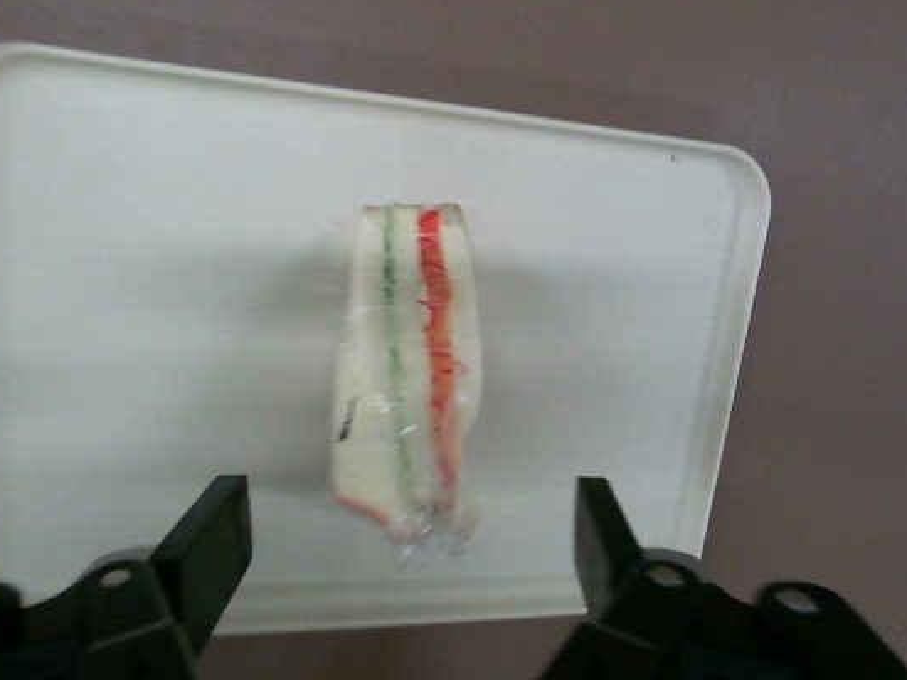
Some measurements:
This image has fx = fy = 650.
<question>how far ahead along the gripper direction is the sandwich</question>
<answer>about 0.090 metres</answer>
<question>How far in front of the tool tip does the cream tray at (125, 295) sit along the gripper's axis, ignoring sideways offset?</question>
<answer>about 0.125 metres</answer>
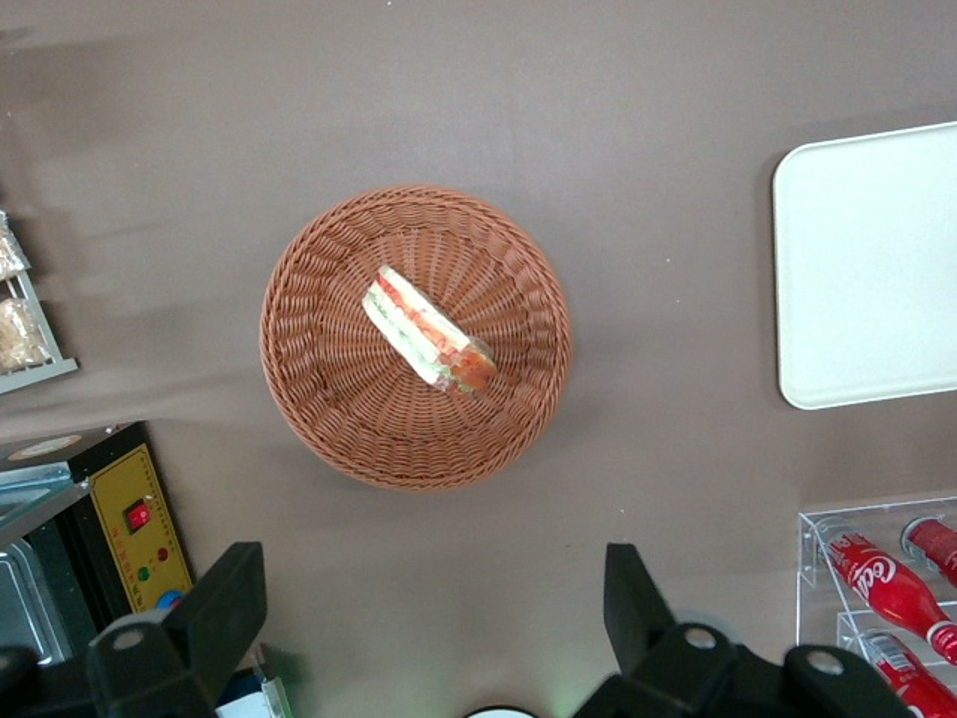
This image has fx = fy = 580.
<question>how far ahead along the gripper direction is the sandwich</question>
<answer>about 0.335 metres</answer>
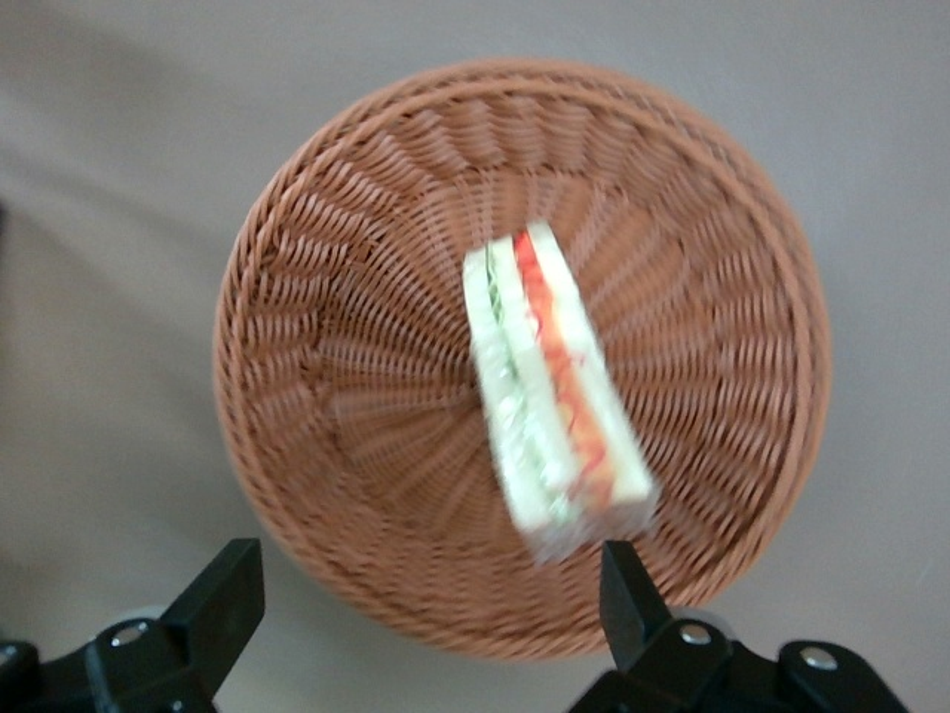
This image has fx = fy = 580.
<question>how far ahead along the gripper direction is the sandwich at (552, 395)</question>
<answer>about 0.065 metres</answer>
